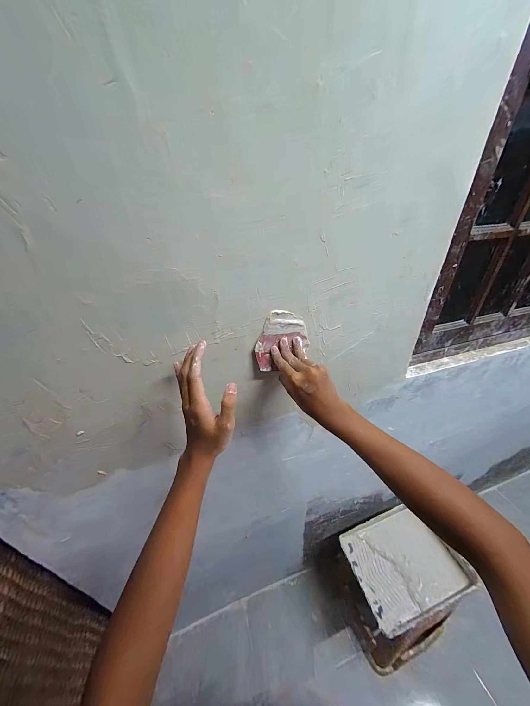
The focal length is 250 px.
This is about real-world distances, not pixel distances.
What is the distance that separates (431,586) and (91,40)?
135.6 cm

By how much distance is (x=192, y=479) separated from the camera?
0.33m

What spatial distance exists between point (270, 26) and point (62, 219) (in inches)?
11.25

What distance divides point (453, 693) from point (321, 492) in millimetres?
779

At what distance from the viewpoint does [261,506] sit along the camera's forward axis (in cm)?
120.6

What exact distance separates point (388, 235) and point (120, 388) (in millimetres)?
494

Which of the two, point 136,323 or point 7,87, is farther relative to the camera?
point 136,323

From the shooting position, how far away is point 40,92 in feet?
0.72

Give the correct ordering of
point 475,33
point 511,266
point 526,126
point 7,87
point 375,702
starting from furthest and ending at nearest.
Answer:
point 375,702 > point 511,266 > point 526,126 > point 475,33 > point 7,87

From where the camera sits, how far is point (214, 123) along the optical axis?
26.4 centimetres

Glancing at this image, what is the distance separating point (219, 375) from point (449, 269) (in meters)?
0.53

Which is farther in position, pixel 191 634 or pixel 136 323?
pixel 191 634

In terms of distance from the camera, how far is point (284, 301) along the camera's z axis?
407 millimetres

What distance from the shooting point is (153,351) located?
0.38 meters

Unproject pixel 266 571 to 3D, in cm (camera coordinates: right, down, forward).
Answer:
(0.8, 100.6, 113.9)

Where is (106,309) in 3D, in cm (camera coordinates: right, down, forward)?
(-21.2, -5.8, 33.0)

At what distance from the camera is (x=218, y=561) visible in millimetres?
1112

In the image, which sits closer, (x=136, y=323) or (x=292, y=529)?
(x=136, y=323)

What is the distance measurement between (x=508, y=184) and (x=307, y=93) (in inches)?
19.93

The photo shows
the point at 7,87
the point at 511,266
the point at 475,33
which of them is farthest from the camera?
the point at 511,266

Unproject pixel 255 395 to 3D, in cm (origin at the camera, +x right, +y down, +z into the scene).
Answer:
(-1.8, 8.5, 49.2)

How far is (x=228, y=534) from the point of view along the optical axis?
1152mm

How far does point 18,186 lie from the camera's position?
0.24 metres
